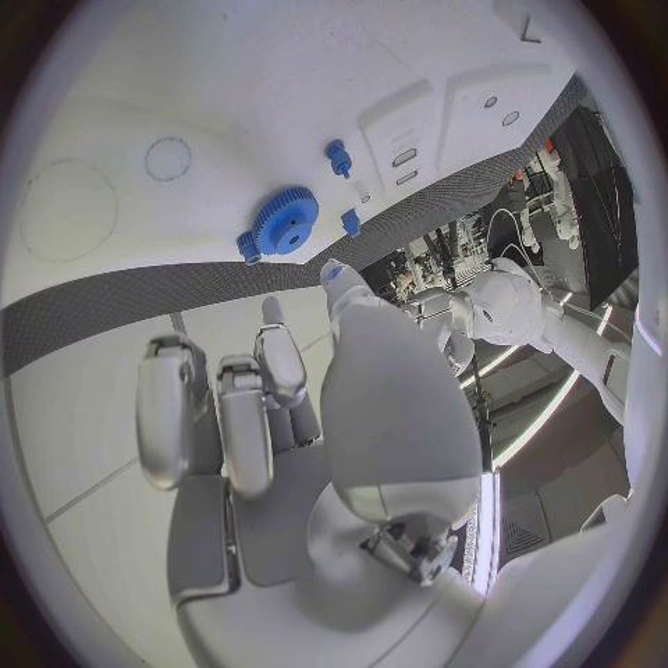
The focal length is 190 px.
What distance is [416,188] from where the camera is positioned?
205mm

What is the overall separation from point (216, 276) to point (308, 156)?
17.8 centimetres

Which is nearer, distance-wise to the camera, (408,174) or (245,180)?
(245,180)

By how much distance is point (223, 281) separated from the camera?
0.811 ft

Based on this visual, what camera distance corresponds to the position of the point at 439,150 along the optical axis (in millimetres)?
131

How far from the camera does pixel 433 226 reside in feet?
1.51

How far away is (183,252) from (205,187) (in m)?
0.07

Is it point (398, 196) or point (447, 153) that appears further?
point (398, 196)

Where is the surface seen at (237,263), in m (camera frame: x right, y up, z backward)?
(-0.116, 0.073, -0.219)

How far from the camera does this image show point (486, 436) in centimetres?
50.9

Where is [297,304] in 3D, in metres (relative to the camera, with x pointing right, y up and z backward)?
(-0.205, 0.163, -1.240)

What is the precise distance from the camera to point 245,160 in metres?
0.09

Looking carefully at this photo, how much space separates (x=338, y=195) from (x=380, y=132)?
0.08 metres

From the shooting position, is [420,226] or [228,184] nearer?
[228,184]

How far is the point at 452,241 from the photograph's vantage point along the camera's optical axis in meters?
0.59

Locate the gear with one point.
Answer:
(284, 224)

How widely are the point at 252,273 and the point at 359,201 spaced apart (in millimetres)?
181

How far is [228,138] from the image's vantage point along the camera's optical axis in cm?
6.7
